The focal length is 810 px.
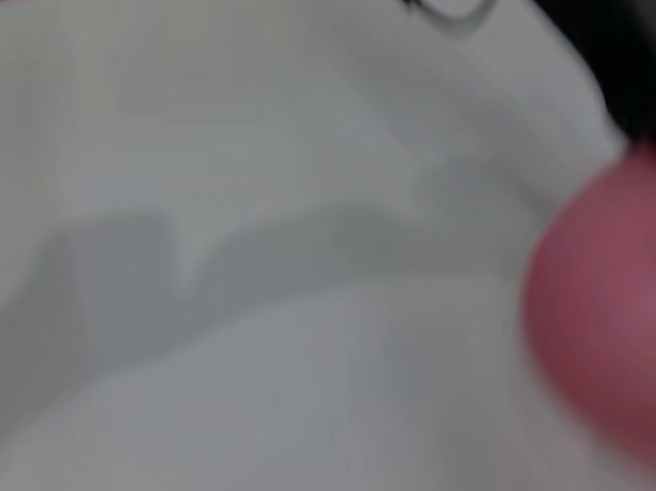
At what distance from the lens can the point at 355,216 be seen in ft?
1.689

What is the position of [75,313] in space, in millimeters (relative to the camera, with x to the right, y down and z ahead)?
(-147, 40, 480)

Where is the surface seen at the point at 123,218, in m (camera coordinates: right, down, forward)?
(-0.132, -0.017, 0.529)

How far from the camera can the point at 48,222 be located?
1.747 feet

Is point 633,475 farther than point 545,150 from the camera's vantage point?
No

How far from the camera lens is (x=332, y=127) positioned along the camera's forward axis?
0.573 metres

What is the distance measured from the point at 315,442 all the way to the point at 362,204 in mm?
169

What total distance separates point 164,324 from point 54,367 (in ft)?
0.206

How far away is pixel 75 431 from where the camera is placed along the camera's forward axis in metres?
0.428

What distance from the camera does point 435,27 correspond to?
64.3 centimetres

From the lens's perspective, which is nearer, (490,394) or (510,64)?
(490,394)

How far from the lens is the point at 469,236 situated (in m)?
0.496

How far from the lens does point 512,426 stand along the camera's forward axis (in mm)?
410

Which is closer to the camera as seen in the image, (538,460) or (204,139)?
(538,460)

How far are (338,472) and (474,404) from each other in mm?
79

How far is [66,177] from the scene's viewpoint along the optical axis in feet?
1.837

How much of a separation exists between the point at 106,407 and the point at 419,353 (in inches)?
6.69

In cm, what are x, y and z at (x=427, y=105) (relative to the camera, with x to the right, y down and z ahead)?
(7.2, -10.1, 58.1)

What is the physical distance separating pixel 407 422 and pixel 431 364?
38 millimetres

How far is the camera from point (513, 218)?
0.503 m

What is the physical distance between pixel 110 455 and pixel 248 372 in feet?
0.265
